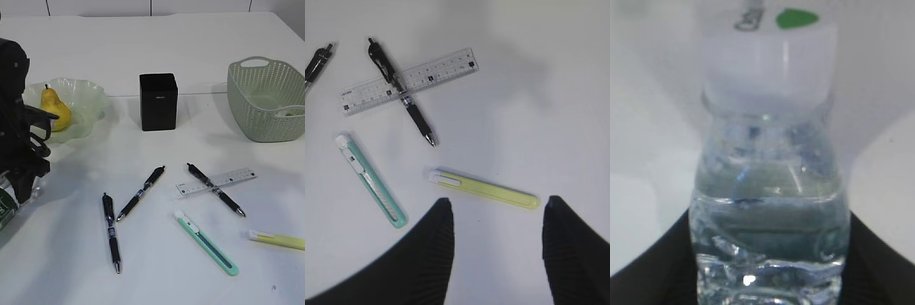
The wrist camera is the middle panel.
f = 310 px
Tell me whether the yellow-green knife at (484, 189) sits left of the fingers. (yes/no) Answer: yes
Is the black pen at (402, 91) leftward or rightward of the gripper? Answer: Measured against the claw, the black pen at (402, 91) lies left.
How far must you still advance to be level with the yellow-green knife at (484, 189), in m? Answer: Looking down the gripper's axis, the fingertips are behind the yellow-green knife at (484, 189) by 0.200 m.
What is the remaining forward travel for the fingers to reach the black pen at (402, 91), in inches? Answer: The remaining forward travel before the fingers are even with the black pen at (402, 91) is 10.0 in.
